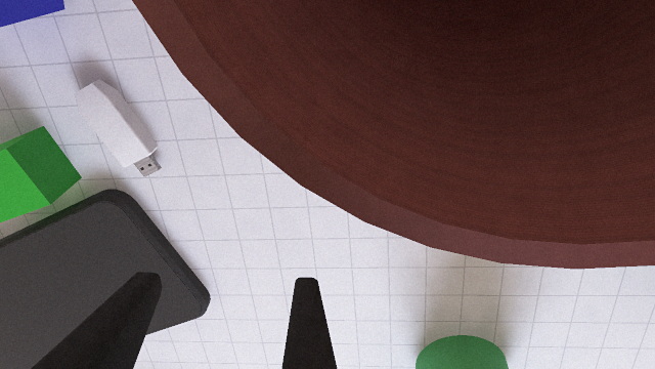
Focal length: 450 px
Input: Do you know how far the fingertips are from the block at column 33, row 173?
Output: 11.0cm
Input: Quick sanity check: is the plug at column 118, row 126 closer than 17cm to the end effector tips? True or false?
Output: true
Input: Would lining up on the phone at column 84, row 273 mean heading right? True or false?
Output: false
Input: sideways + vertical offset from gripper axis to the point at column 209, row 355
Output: left by 4.1cm; down by 12.4cm
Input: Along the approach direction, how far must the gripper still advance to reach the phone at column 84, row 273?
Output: 7.7cm
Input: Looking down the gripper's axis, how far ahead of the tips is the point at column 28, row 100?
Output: 8.7cm
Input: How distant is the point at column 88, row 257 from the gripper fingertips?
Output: 12.7cm
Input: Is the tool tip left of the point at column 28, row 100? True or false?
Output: false
